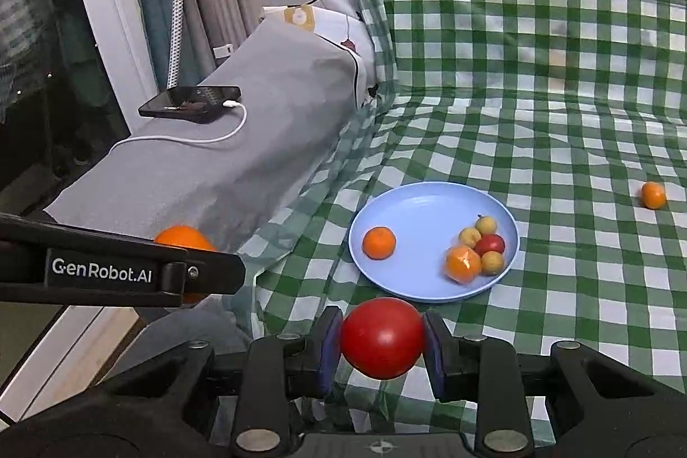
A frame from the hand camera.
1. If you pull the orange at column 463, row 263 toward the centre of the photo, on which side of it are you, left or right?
left
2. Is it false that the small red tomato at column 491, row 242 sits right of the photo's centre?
no
